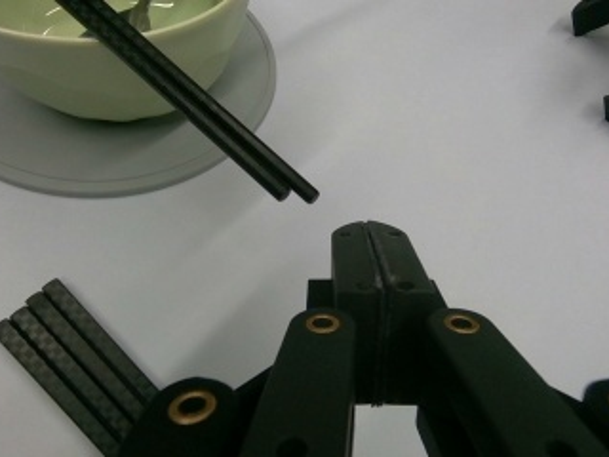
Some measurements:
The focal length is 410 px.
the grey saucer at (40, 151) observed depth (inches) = 7
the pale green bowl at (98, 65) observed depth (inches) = 5
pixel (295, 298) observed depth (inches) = 7
